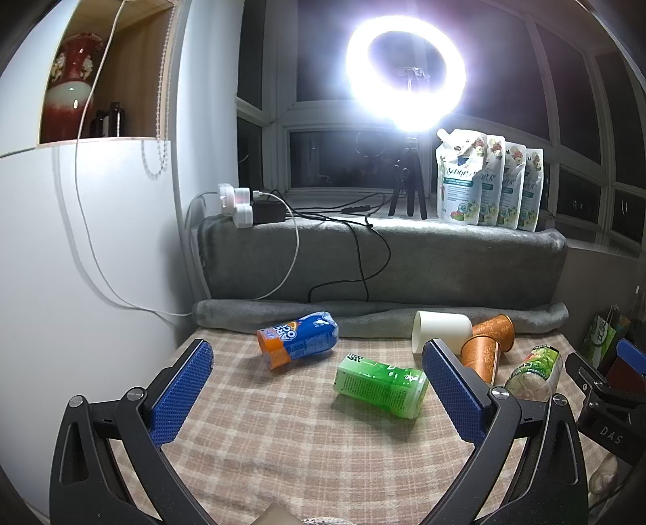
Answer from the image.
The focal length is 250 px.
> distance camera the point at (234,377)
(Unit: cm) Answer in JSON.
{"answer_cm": 34.6}
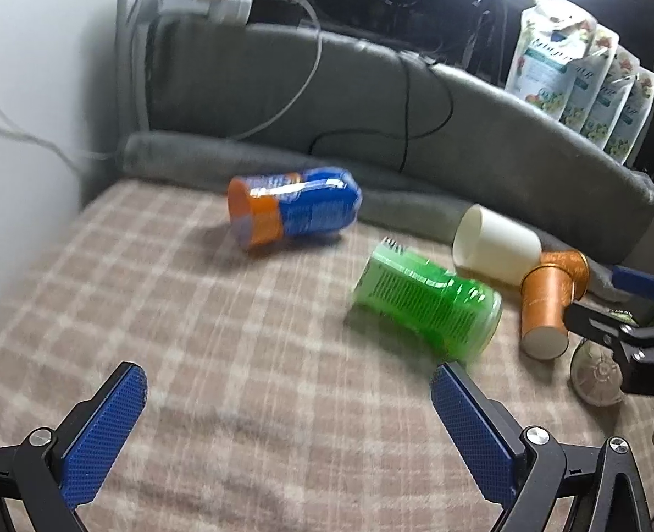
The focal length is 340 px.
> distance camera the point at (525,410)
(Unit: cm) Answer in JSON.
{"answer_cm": 24.6}
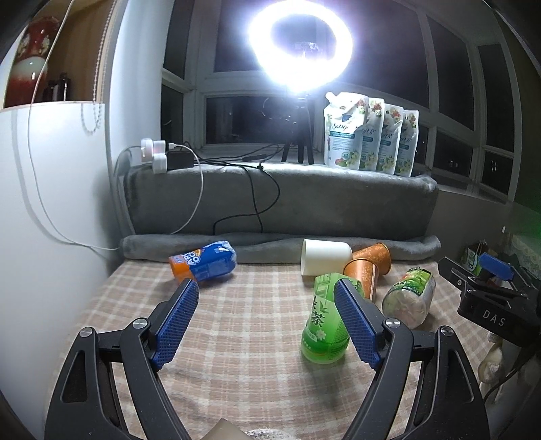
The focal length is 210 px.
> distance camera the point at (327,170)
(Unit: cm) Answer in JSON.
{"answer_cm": 43.1}
